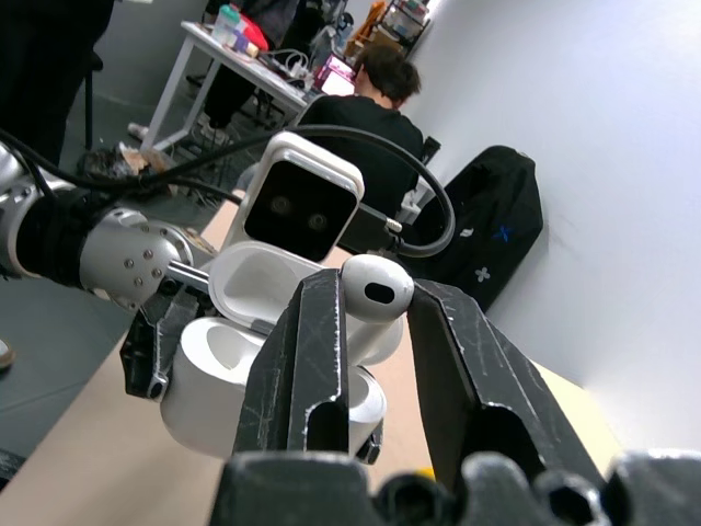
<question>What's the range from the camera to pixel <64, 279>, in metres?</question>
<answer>About 0.263m</answer>
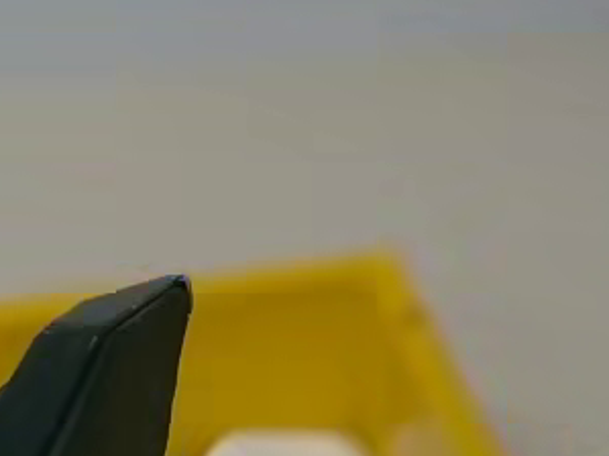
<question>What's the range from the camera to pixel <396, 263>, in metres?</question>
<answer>About 0.218m</answer>
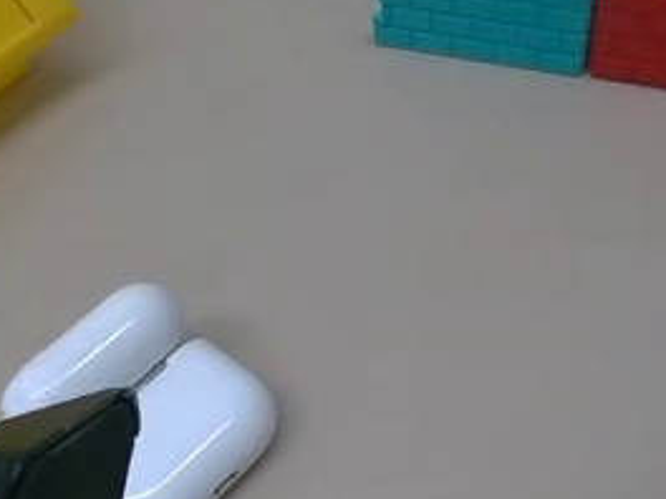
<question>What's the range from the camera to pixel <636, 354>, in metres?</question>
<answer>About 0.252m</answer>
